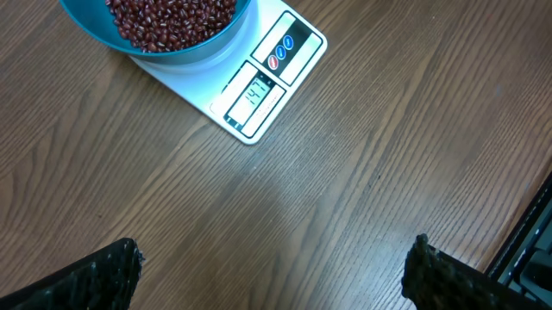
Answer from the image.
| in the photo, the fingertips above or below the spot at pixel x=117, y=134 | Below. |
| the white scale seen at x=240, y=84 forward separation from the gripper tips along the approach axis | 9 inches. |
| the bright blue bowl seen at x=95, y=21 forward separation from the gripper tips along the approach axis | 8 inches. |
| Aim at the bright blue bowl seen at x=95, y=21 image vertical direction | Up. |
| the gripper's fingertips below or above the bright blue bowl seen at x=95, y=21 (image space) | Below. |
